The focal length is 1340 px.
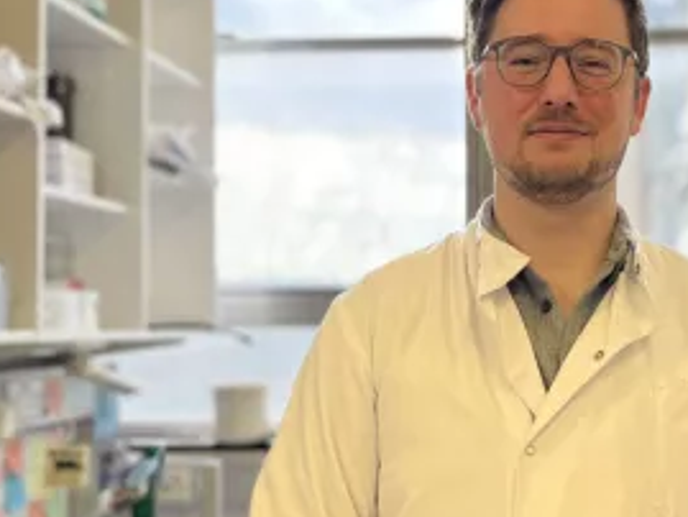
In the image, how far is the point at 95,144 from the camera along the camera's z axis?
2785 millimetres

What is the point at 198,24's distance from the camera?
3.32 metres

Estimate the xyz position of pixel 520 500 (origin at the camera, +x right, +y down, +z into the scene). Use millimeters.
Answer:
(167, 230, 1265)

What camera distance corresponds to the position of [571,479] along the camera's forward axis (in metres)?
1.27

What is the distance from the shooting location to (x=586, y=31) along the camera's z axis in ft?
4.34

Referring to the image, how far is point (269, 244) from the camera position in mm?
3673

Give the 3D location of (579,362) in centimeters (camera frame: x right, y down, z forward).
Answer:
(23, 10, 131)

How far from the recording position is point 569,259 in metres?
1.40

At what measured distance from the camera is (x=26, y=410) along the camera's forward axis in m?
2.75

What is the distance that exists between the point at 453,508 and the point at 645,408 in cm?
21

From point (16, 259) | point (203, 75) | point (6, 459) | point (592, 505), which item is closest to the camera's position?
point (592, 505)

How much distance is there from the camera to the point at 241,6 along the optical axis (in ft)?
12.2

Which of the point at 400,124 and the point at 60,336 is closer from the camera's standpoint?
the point at 60,336

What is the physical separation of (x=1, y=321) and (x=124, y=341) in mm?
656

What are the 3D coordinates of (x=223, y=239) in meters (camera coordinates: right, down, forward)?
(-0.32, -0.05, 3.69)

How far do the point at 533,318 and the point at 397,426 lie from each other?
0.19 m

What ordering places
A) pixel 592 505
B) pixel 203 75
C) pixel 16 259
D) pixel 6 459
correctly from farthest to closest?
pixel 203 75 > pixel 6 459 > pixel 16 259 > pixel 592 505

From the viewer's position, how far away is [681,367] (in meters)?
1.32

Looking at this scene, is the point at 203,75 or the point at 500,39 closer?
the point at 500,39

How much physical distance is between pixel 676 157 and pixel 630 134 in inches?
86.2

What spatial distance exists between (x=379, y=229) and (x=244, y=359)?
51 centimetres

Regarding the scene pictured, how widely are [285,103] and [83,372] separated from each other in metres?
1.07
